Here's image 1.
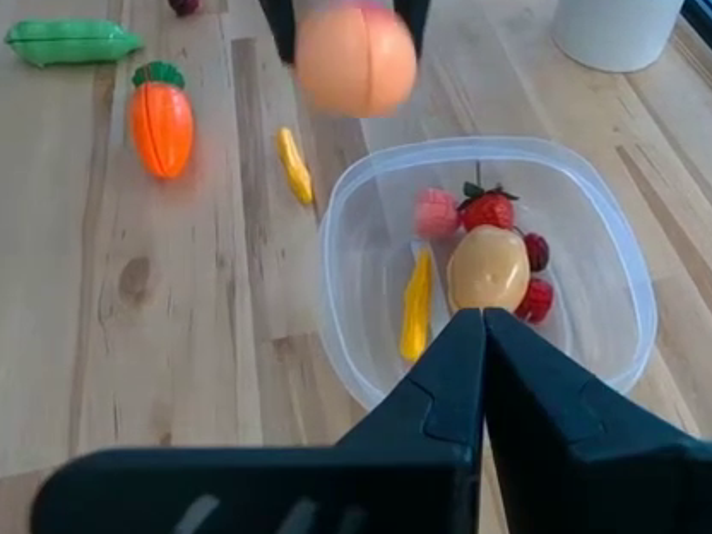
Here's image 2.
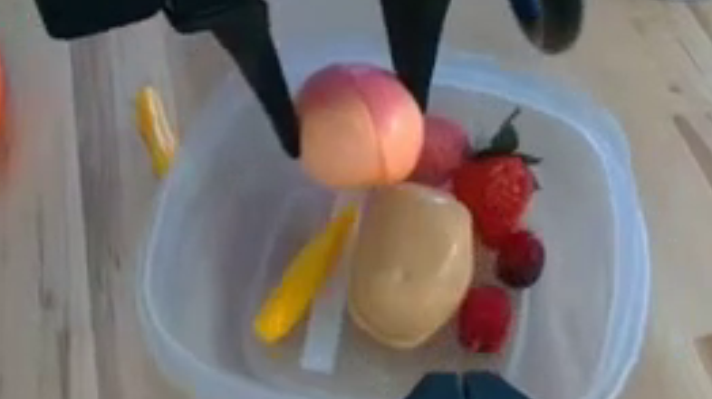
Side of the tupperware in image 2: left.
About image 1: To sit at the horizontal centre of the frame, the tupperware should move left.
